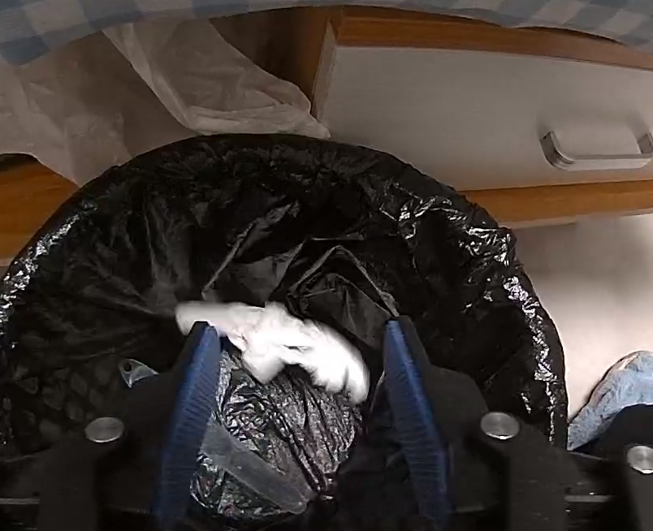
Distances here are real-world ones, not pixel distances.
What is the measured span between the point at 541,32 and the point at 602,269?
44.6cm

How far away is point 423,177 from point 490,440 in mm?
178

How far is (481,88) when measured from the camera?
0.23 metres

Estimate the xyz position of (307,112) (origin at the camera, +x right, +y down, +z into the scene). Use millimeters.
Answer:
(-9, -75, 236)

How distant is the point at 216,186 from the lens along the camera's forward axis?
0.797ft

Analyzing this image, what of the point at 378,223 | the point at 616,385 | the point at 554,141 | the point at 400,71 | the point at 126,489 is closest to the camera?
the point at 126,489

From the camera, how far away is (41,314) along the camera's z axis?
21.5 centimetres

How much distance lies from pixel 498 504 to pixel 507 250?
18.2 cm

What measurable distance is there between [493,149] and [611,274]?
36.7cm

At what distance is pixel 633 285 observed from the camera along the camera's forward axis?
21.73 inches

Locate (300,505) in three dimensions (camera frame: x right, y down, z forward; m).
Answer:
(-0.021, 0.214, 0.408)

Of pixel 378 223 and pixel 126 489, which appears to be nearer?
pixel 126 489

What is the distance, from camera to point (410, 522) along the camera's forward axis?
0.943ft

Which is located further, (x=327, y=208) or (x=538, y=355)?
(x=327, y=208)

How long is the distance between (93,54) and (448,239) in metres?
0.21

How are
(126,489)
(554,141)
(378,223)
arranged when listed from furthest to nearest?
(554,141), (378,223), (126,489)

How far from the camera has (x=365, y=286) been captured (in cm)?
29.4

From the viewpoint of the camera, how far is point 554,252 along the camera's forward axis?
0.54m

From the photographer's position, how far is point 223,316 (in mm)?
369

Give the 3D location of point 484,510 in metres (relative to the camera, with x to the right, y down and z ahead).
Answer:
(0.025, 0.039, 0.069)

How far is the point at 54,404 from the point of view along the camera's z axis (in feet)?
0.77

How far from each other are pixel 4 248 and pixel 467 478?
32.9cm

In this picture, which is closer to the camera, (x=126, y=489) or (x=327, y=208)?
(x=126, y=489)
